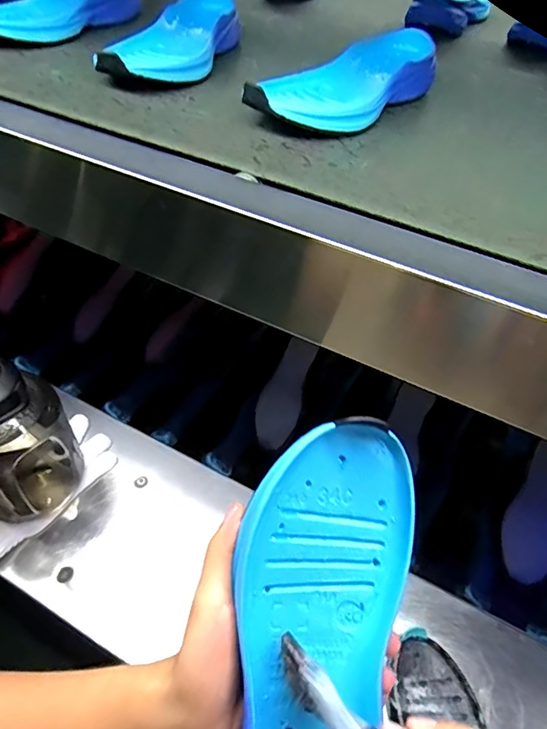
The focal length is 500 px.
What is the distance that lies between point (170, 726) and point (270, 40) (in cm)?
68.2

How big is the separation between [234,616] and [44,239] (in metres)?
0.868

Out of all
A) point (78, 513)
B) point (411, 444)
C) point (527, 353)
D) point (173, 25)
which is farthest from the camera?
point (411, 444)

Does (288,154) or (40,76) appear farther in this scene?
(40,76)

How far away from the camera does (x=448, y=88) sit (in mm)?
531

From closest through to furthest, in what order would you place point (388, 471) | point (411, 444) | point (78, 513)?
point (388, 471) < point (78, 513) < point (411, 444)

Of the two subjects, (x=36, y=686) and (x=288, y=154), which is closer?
(x=36, y=686)

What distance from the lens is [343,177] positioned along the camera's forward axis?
1.296 ft

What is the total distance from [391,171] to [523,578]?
0.529 metres

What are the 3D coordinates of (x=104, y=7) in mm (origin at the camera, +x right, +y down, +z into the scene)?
(-201, -426, 592)

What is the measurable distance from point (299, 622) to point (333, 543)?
4.4cm

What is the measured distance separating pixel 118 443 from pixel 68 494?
0.094 m

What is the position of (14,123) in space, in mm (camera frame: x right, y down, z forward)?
(-214, -199, 411)

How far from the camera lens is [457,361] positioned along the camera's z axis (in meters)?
0.515

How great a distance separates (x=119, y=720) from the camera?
9.71 inches

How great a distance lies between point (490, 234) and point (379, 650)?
275mm

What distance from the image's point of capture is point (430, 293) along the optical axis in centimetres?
50.0

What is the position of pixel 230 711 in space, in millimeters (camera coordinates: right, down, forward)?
(-22, 176, 251)

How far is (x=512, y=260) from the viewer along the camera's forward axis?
334 millimetres

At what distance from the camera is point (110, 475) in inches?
25.38

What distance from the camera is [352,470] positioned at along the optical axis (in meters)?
0.268

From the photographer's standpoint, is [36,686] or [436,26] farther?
[436,26]

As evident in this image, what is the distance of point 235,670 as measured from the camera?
0.249 metres
